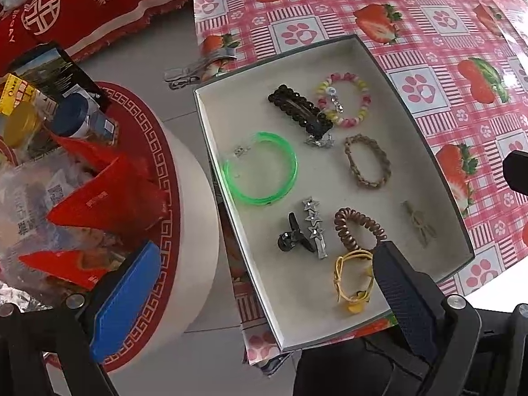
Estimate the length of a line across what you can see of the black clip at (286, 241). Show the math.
Actual size ≈ 2.6 cm
Opposite edges: (278, 247), (302, 232)
Size in pixels = √((302 - 278)² + (247 - 232)²) = 28 px
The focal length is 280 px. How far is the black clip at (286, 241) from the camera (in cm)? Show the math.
Distance from the camera = focal length · actual size / size in pixels = 280 · 2.6 / 28 = 26.0 cm
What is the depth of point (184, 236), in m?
0.50
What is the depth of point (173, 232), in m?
0.50
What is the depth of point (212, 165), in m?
0.28
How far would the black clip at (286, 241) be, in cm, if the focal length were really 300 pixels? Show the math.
Distance from the camera = focal length · actual size / size in pixels = 300 · 2.6 / 28 = 27.9 cm
